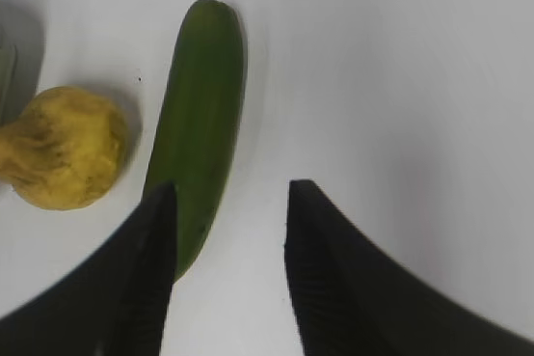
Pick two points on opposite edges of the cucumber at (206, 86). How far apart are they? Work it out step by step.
Actual size ≈ 13.8 cm
Endpoints: (177, 222), (224, 4)
Apparent size = √((224 − 177)² + (222 − 4)²) = 223 px
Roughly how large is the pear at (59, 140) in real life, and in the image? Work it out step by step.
Actual size ≈ 7.0 cm
Endpoints: (24, 198), (90, 92)
Apparent size = √((90 − 24)² + (198 − 92)²) = 125 px
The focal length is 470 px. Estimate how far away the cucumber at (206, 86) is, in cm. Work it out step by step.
Depth = focal length × actual size / apparent size = 470 × 13.8 / 223 = 29.1 cm
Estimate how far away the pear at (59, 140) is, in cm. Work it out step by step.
Depth = focal length × actual size / apparent size = 470 × 7.0 / 125 = 26.3 cm
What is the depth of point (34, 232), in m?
0.316
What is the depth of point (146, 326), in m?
0.088
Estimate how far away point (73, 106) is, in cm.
27.3
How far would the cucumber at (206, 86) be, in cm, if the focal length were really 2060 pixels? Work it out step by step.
Depth = focal length × actual size / apparent size = 2060 × 13.8 / 223 = 127.5 cm
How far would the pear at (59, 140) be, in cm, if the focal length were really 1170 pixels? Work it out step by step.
Depth = focal length × actual size / apparent size = 1170 × 7.0 / 125 = 65.5 cm
